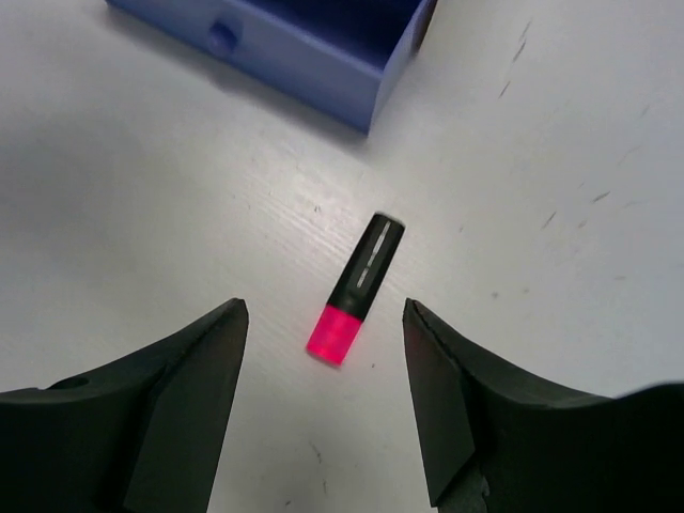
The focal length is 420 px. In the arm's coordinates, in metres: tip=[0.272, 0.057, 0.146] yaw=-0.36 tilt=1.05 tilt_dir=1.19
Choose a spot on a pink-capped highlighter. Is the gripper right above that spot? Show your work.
Pink-capped highlighter: at (358, 286)
Going straight down, the gripper lands at: (326, 319)
Offset right in the picture: about 0.021 m
Offset up in the picture: about 0.021 m
Picture right, in the arm's axes = (cos(yaw), sin(yaw)) = (cos(-0.36), sin(-0.36)) = (0.936, -0.352)
Picture up, in the arm's axes = (-sin(yaw), cos(yaw)) = (0.352, 0.936)
Move = offset right * picture right + offset up * picture up = 0.021 * (0.936, -0.352) + 0.021 * (0.352, 0.936) = (0.027, 0.012) m
New position = tip + move = (0.272, 0.057) + (0.027, 0.012) = (0.299, 0.069) m
Length of the move = sqrt(0.027^2 + 0.012^2) = 0.030 m
Lined up (within 0.02 m)? 0.030 >= 0.02, so no
